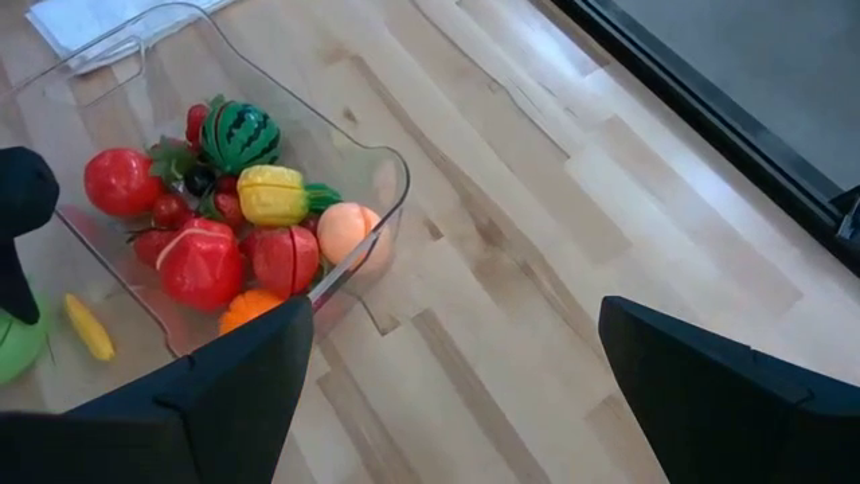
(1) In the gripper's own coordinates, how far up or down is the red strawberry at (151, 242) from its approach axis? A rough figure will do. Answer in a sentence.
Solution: For the arm to point straight at the red strawberry at (151, 242), its up/down shift in gripper coordinates is 6 centimetres down.
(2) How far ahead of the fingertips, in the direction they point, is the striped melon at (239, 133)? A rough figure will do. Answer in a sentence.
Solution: In the pointing direction, the distance still to close between the jaws and the striped melon at (239, 133) is 25 centimetres.
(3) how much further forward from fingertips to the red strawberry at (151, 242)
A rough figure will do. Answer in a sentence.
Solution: Only counting the approach direction, the red strawberry at (151, 242) is forward of the fingertip plane by 21 centimetres.
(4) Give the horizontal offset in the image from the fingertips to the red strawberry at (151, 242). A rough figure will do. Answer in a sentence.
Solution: The left/right gap between the gripper fingers and the red strawberry at (151, 242) measures 22 centimetres to the left.
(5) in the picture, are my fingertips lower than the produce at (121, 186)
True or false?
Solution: True.
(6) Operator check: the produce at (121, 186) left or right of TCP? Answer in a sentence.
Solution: Compared with the jaws, the produce at (121, 186) is off to the left.
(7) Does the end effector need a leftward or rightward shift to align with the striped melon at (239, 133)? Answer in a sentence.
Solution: To bring the tool in line with the striped melon at (239, 133), nudge it left.
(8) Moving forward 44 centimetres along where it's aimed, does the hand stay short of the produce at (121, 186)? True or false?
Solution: false
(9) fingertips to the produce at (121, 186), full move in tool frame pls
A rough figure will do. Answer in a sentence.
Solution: In the gripper's frame, the offset from the fingertips to the produce at (121, 186) is 24 centimetres to the left, 2 centimetres down and 23 centimetres forward.
